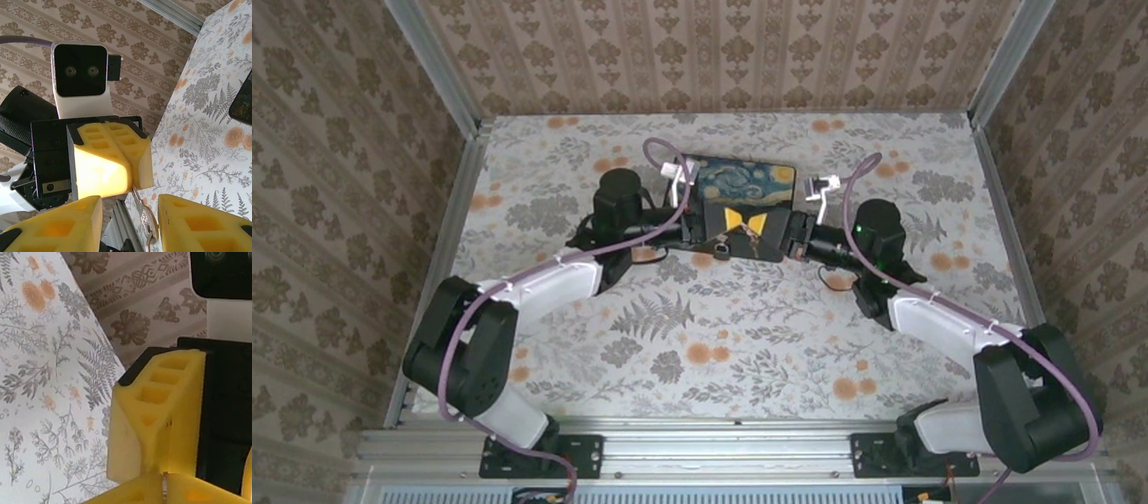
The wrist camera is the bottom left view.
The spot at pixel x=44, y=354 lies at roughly 497 mm from the camera.
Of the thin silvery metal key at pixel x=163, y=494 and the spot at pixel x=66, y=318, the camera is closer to the thin silvery metal key at pixel x=163, y=494.
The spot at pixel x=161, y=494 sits 81 mm from the camera.
